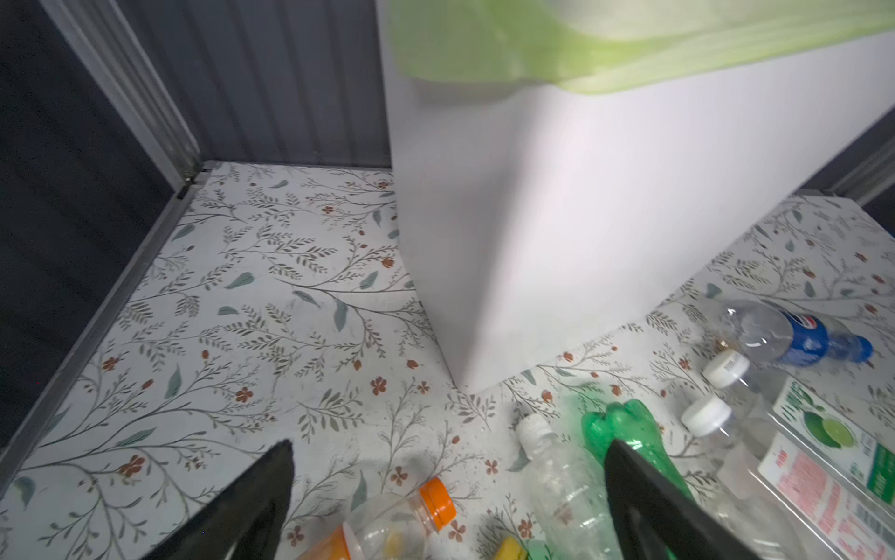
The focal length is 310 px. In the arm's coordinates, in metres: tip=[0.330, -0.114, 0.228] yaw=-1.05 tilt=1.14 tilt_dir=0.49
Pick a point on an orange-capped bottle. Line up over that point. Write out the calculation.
Orange-capped bottle: at (402, 518)
Spot straight below the gripper: (428, 512)
Offset right in the image ≈ -0.018 m
Offset up in the image ≈ -0.003 m
Image right, in the arm's axes = (cos(yaw), sin(yaw)) = (cos(-1.05), sin(-1.05)) = (0.498, -0.867)
Image up, in the arm's axes = (-sin(yaw), cos(yaw)) = (0.867, 0.498)
Move = offset right · image right + offset up · image up = -0.018 · (0.498, -0.867) + (-0.003) · (0.867, 0.498) = (-0.012, 0.014) m
Target = tip + move = (0.330, -0.114) + (-0.012, 0.014) = (0.318, -0.100) m
Length of the move = √((-0.012)² + 0.014²) = 0.018 m
Lined up before the move (within 0.02 m)? 0.018 < 0.02, so yes
